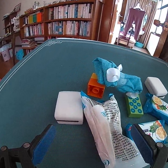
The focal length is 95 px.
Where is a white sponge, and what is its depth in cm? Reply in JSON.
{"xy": [69, 108], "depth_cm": 14.3}
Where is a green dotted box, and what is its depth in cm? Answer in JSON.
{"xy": [134, 107], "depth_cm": 17.3}
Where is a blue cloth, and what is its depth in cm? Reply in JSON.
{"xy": [132, 83], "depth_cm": 17.9}
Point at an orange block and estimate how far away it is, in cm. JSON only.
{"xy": [95, 87], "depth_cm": 18.1}
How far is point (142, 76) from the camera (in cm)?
26.8
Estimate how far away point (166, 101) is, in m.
0.214
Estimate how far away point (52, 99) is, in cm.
18.3
